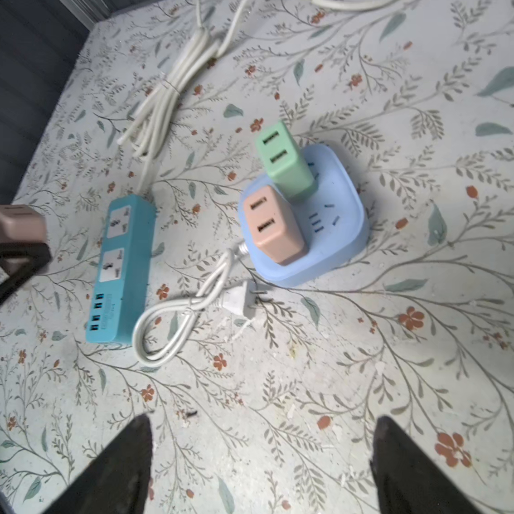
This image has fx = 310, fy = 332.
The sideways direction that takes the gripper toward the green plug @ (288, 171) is right.
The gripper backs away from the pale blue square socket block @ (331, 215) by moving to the left.
